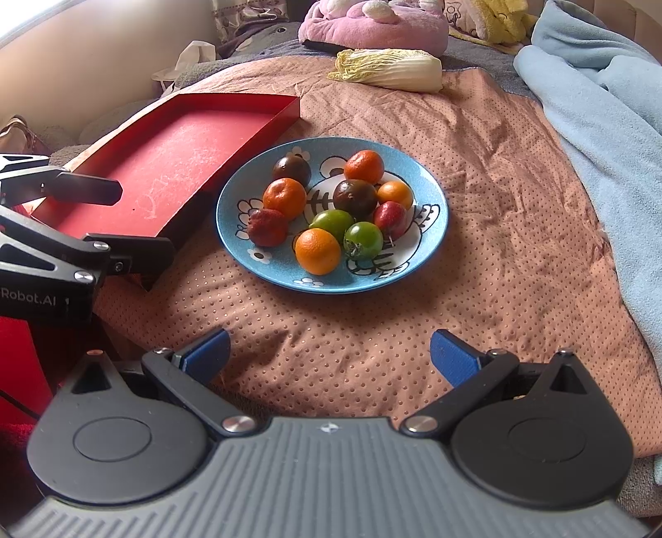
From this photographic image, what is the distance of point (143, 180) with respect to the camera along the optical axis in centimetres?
32.3

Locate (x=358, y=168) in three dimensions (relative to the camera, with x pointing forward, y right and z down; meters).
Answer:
(0.283, 0.026, -0.086)

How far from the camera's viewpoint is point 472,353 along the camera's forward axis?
0.098 meters

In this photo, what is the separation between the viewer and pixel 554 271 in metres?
0.229

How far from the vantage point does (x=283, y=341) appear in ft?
0.628

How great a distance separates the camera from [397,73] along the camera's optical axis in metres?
0.439

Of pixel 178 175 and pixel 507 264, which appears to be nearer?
pixel 507 264

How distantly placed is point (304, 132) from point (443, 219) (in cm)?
23.4

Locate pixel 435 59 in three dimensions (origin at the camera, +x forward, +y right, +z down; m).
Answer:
(0.405, 0.171, -0.325)

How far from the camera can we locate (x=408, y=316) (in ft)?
0.671

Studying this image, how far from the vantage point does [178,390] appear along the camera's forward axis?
64mm

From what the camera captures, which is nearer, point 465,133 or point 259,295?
point 259,295

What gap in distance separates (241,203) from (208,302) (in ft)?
0.354

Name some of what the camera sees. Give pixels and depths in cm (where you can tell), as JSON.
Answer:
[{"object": "light blue blanket", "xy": [600, 108]}, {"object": "empty red tray", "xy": [174, 153], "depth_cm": 36.0}, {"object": "blue patterned plate", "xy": [430, 186], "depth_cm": 27.4}, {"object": "napa cabbage", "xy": [389, 70], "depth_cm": 44.3}]

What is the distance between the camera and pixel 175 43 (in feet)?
3.709

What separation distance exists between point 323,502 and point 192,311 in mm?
199

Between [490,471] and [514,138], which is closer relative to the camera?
[490,471]

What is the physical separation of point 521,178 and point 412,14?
1.594 ft
